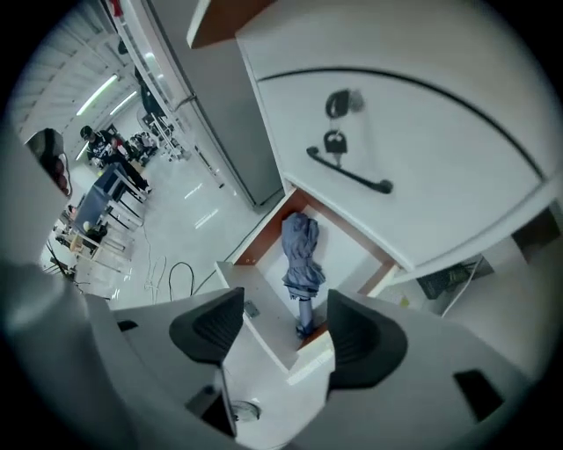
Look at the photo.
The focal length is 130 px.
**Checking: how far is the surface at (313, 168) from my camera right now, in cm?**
19.9 centimetres.

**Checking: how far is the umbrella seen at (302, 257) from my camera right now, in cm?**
31.7 centimetres.

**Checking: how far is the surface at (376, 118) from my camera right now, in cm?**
8.0 centimetres.

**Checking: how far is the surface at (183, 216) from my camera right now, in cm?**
110.2 centimetres.

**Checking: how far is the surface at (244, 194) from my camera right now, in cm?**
72.9 centimetres.

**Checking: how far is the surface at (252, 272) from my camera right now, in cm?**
37.5 centimetres.

